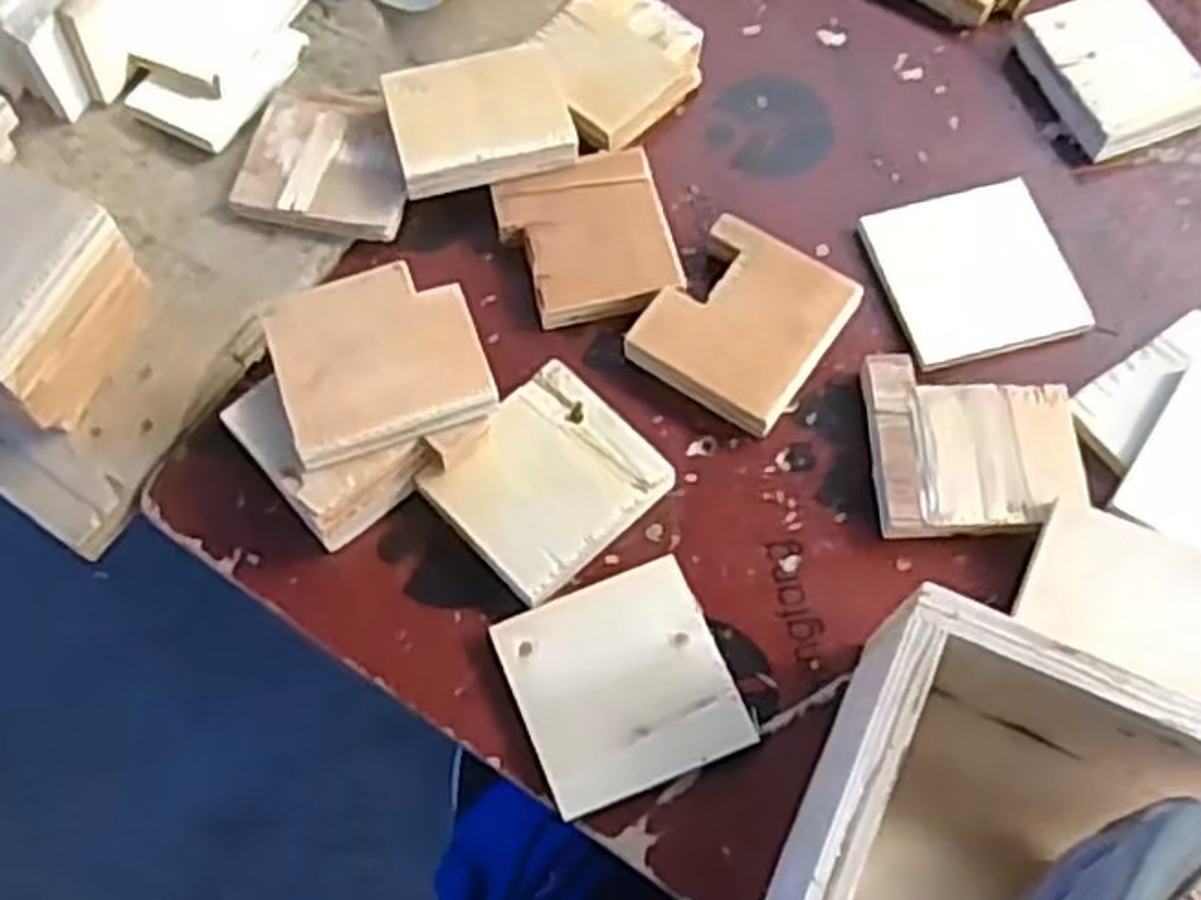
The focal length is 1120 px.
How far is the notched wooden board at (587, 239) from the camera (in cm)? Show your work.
Edges: (502, 242), (658, 192)
Physical size ≈ 8.5 cm
Size in pixels = √((658 − 502)² + (242 − 192)²) = 164 px
Distance = focal length × physical size / size in pixels = 1120 × 8.5 / 164 = 58.0 cm
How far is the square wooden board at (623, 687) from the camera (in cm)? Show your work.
Edges: (523, 728), (718, 648)
Physical size ≈ 9.3 cm
Size in pixels = √((718 − 523)² + (728 − 648)²) = 211 px
Distance = focal length × physical size / size in pixels = 1120 × 9.3 / 211 = 49.4 cm
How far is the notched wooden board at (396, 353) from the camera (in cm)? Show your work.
Edges: (277, 389), (476, 328)
Physical size ≈ 9.4 cm
Size in pixels = √((476 − 277)² + (389 − 328)²) = 208 px
Distance = focal length × physical size / size in pixels = 1120 × 9.4 / 208 = 50.6 cm
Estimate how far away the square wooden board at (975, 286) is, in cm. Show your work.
Edges: (886, 298), (1061, 252)
Physical size ≈ 9.3 cm
Size in pixels = √((1061 − 886)² + (298 − 252)²) = 181 px
Distance = focal length × physical size / size in pixels = 1120 × 9.3 / 181 = 57.5 cm
